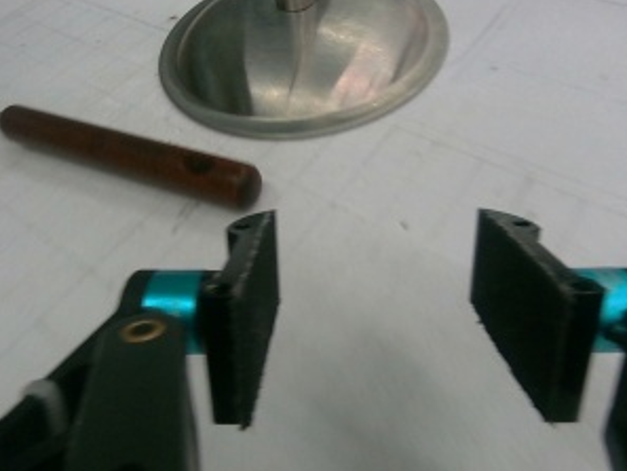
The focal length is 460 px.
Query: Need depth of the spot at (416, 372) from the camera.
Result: 135 millimeters
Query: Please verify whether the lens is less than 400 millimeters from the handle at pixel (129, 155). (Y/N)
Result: Y
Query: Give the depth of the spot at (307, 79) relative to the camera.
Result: 210 millimeters
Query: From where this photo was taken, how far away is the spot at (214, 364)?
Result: 74 millimeters
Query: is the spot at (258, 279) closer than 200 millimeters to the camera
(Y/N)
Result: Y
